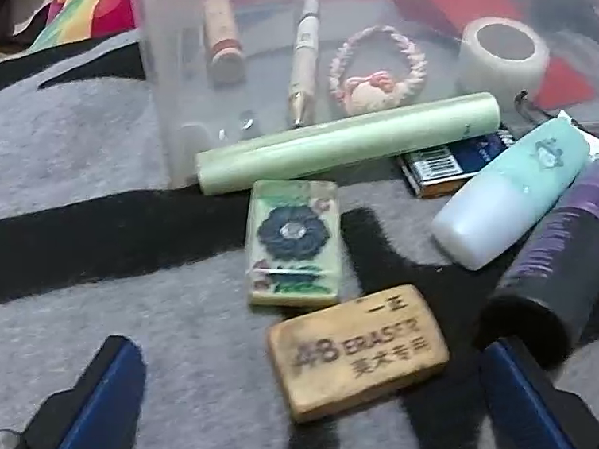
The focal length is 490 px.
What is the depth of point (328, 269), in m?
0.13
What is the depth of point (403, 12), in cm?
13.9
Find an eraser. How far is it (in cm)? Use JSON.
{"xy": [358, 350], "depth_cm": 11.0}
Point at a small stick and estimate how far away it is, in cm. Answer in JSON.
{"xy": [220, 36], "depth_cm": 13.1}
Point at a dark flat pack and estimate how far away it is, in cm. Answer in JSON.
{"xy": [455, 163], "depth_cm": 16.5}
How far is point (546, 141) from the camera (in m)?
0.15
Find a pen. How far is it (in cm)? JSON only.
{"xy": [303, 59], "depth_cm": 14.4}
